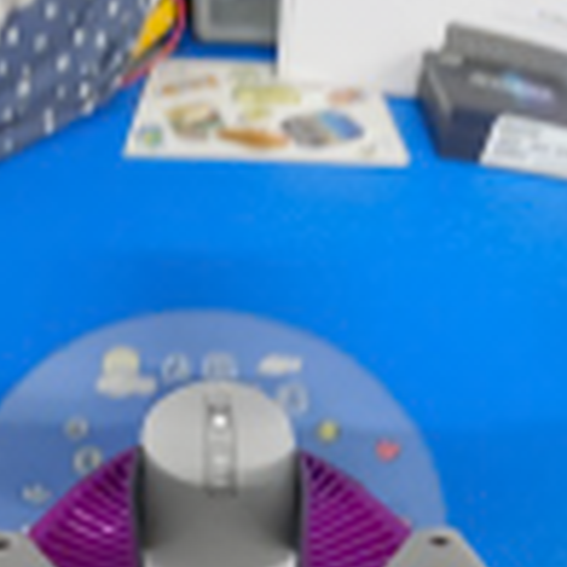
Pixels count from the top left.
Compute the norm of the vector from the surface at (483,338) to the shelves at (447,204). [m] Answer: This photo doesn't show any shelves.
If I'm looking through this camera, how far away is the surface at (355,384) in m? Answer: 0.242m
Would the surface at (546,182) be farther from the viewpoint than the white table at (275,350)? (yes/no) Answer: I'd need a view that shows the white table, and this one doesn't.
